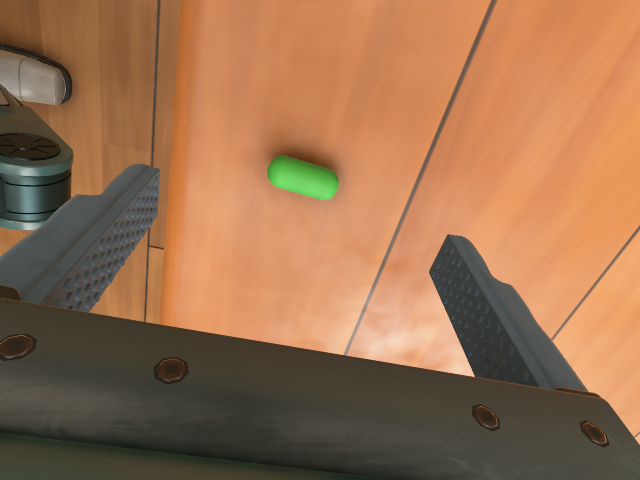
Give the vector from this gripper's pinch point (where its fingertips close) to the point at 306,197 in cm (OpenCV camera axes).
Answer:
(-0.2, -1.6, 4.8)

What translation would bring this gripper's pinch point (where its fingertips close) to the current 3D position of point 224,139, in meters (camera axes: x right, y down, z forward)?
(-0.040, -0.041, 0.032)

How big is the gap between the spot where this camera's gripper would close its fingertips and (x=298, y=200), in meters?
0.051

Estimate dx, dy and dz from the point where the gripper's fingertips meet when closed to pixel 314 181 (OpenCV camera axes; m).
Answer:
(0.003, -0.021, 0.028)

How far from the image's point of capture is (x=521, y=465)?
0.058m

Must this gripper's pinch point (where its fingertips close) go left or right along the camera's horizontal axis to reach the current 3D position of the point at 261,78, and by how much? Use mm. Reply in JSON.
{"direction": "left", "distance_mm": 20}

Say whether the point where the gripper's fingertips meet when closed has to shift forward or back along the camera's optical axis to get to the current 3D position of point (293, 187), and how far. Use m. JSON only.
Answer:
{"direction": "forward", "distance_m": 0.030}

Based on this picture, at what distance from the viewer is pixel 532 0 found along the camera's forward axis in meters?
0.158

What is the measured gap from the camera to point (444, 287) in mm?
148

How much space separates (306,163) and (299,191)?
0.044 feet

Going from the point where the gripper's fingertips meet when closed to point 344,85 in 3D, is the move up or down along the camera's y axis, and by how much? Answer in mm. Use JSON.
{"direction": "up", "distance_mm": 62}

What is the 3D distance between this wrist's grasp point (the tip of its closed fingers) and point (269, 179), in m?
0.041

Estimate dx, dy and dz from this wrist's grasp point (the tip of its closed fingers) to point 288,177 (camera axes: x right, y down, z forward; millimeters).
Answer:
(-9, -23, 26)

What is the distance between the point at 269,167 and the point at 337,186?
0.033 metres

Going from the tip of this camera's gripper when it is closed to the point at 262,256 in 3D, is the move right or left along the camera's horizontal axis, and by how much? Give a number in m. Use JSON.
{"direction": "left", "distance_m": 0.027}

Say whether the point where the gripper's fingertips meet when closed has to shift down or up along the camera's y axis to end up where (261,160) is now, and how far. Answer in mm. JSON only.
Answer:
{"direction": "up", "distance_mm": 33}

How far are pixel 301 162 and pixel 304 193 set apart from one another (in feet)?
0.048

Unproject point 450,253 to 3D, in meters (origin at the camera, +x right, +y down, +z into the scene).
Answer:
(0.050, 0.005, 0.150)

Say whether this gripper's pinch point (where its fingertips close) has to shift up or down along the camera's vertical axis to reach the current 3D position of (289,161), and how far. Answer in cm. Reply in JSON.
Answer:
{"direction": "up", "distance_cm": 3.0}

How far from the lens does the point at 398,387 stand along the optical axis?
6.5 centimetres
